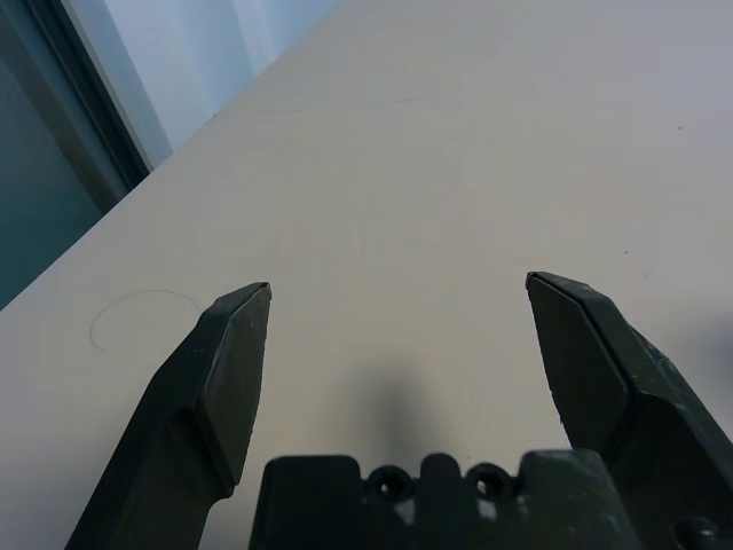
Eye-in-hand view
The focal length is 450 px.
Please verify whether the lens is less than 4.5 cm from point x=467, y=516.
A) Yes B) No

B

Please verify whether the lens is less than 10 cm from point x=136, y=437.
A) No B) Yes

B

Please verify whether the lens is less than 2.9 cm from point x=297, y=520.
A) No B) Yes

A

Please verify whether the lens is less than 20 cm from point x=68, y=512.
A) Yes B) No

A

